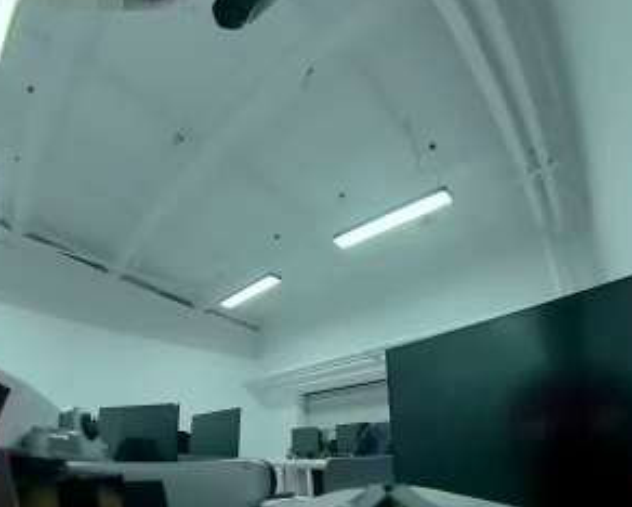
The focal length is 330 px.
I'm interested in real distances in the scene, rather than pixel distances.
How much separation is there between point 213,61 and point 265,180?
4.150 feet

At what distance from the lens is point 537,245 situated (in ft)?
9.774

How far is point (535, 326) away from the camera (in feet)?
1.331

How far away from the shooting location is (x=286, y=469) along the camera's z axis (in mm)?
3979

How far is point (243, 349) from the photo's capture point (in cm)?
564.7

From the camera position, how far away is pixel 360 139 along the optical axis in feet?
9.604

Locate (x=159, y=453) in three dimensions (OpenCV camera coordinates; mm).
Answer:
(-686, 777, 1165)

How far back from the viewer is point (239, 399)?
512.9 centimetres

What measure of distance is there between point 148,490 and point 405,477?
0.488m

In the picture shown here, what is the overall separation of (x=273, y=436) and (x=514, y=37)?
600.3 centimetres

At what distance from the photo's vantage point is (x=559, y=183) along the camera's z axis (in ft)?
8.088

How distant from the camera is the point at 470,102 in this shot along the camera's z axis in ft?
8.088

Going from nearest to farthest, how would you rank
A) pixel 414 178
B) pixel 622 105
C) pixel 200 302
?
pixel 622 105, pixel 414 178, pixel 200 302

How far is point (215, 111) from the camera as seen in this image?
2.786 m

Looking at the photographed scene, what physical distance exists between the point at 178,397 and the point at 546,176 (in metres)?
5.284

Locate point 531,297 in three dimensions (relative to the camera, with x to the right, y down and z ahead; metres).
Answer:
(2.165, 0.378, 2.831)

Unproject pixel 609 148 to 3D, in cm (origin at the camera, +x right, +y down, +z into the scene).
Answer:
(150.8, -66.0, 133.3)

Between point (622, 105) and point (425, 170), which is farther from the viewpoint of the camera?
point (425, 170)

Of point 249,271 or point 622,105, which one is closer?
point 622,105

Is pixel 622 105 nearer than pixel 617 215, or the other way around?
pixel 622 105

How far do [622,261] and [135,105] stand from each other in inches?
154.36

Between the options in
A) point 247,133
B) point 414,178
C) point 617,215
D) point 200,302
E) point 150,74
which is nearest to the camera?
point 617,215

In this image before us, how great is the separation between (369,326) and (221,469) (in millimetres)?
4231
